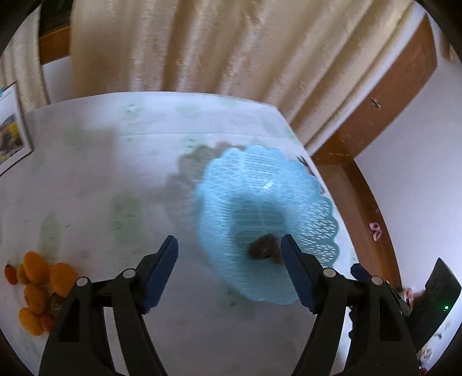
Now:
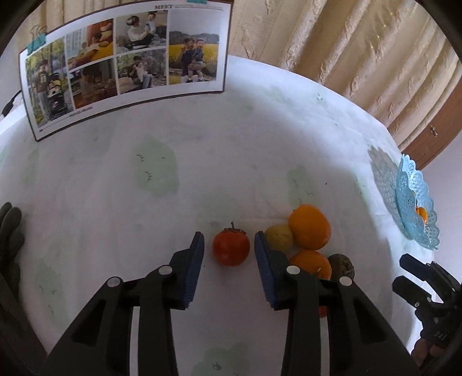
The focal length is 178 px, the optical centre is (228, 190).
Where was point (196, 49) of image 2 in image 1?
[6, 132]
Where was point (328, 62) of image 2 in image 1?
[185, 54]
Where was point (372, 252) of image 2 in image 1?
hidden
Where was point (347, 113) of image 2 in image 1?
[177, 111]
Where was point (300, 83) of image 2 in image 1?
[108, 102]
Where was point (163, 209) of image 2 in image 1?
out of view
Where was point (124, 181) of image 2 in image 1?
out of view
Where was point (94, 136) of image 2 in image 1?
out of view
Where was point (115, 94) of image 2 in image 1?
out of view
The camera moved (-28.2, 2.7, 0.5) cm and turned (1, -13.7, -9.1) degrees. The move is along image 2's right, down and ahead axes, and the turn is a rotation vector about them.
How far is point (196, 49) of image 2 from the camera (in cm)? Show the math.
In image 1: (6, 132)
Lens distortion: too large to triangulate
Depth by eye ≈ 17.0 cm
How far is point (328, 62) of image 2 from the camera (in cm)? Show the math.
In image 1: (185, 54)
Lens distortion: too large to triangulate
Depth by eye ≈ 38.1 cm
